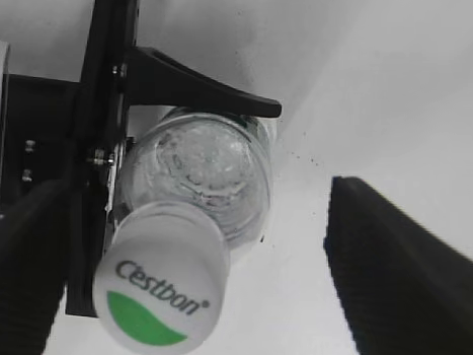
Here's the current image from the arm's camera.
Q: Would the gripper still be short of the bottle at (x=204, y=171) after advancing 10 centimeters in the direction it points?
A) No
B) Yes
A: A
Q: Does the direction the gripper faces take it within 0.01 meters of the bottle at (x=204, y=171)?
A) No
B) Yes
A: A
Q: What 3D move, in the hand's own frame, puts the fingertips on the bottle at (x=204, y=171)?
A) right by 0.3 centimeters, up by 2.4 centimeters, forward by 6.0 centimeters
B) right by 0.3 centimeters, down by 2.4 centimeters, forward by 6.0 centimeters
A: B
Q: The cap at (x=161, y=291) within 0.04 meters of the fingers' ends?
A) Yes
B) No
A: A
